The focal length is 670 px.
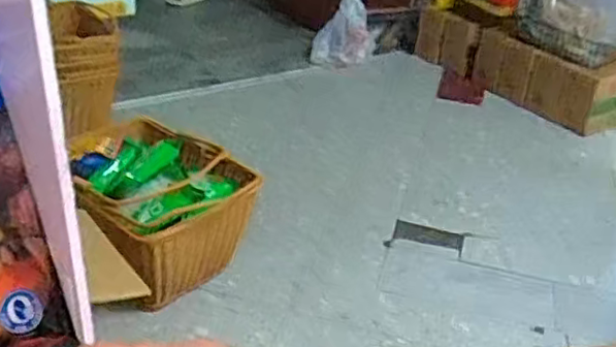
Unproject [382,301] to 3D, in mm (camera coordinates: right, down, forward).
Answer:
(174, 299, 1571)

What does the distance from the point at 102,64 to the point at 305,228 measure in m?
0.80

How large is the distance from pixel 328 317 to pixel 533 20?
1.41 m

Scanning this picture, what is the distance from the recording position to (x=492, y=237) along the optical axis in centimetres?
183.2

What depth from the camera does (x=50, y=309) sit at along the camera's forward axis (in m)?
0.57

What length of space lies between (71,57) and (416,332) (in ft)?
4.11

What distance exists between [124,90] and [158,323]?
1.56 m

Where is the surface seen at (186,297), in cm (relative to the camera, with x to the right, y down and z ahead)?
(-27.4, 28.2, 151.3)

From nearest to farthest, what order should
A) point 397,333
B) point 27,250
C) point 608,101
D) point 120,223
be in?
point 27,250
point 120,223
point 397,333
point 608,101

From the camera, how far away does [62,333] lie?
571 millimetres

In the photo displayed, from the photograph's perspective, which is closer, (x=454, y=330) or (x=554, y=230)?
(x=454, y=330)

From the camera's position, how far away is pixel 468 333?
1491 mm

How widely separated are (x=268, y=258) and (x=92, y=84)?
790 mm

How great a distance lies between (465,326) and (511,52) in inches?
49.30

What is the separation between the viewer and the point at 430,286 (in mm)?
1628

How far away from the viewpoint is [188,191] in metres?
1.44

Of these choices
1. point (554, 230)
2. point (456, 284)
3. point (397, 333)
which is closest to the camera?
point (397, 333)

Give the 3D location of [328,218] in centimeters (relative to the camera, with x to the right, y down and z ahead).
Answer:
(5.7, 12.3, 183.2)

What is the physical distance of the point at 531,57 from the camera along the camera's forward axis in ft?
7.63

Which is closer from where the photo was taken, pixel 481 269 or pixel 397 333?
pixel 397 333

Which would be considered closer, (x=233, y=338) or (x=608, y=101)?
(x=233, y=338)

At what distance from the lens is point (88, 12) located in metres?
2.31

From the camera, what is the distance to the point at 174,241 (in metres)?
1.36
